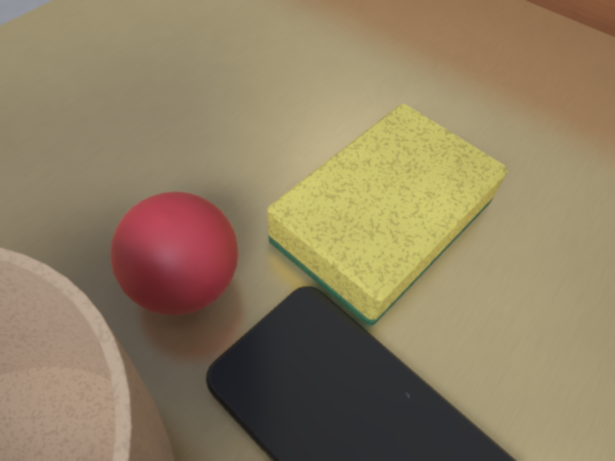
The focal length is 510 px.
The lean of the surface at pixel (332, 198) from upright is 90°.
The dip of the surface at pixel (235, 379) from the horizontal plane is 0°.
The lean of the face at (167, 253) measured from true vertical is 55°.
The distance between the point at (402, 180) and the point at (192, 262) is 118 mm.
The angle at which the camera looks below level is 55°.
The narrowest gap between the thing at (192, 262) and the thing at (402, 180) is 20 mm.
